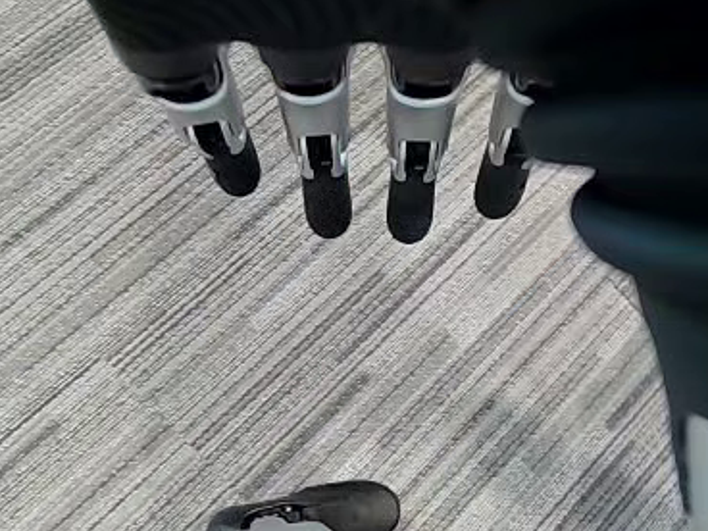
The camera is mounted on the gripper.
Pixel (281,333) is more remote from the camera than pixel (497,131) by 427 mm.
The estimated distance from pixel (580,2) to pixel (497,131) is 92 mm.
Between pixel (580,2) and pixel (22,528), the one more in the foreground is pixel (580,2).
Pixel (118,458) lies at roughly 542 mm from the camera.
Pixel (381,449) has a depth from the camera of 569 mm.
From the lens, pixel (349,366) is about 593 mm away.
